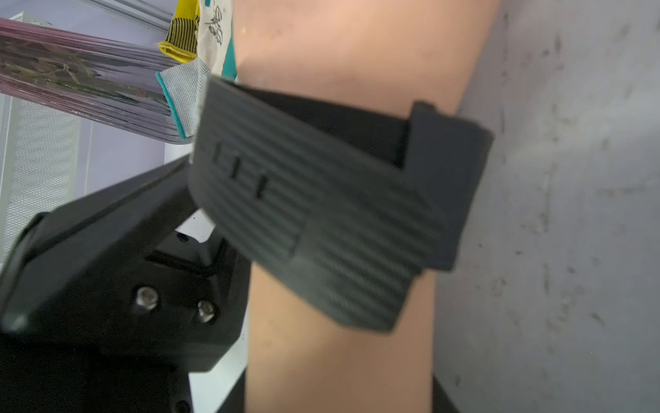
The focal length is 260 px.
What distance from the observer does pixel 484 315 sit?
0.265ft

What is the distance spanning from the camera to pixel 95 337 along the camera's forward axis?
7.6 cm

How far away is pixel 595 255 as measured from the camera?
61mm

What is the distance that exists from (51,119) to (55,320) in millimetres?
500

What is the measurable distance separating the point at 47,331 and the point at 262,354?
54 mm

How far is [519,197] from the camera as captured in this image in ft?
0.237

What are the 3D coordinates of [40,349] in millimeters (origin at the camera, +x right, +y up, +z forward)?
(-73, -33, 69)

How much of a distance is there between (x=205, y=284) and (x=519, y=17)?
134 millimetres

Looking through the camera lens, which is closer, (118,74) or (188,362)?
(188,362)

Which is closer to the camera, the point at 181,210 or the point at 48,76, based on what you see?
the point at 181,210

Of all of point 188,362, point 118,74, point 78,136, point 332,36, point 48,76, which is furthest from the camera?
point 78,136

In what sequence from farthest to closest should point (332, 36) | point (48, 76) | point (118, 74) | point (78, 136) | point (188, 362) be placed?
point (78, 136) → point (118, 74) → point (48, 76) → point (188, 362) → point (332, 36)

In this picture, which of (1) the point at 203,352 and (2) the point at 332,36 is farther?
(1) the point at 203,352

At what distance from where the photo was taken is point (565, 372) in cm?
6.7

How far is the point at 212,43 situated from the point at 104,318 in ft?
0.840

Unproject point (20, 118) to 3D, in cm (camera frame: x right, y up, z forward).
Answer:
(-42.4, 11.3, 36.0)

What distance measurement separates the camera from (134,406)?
0.087 m

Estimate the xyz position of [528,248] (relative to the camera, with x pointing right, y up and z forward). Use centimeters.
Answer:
(5.4, -1.0, 7.1)

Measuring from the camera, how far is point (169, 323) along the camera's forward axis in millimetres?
93

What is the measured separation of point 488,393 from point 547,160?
0.211 ft

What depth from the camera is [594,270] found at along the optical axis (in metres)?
0.062

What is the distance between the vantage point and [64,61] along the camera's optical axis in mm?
252

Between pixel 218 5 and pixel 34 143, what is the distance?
358 mm
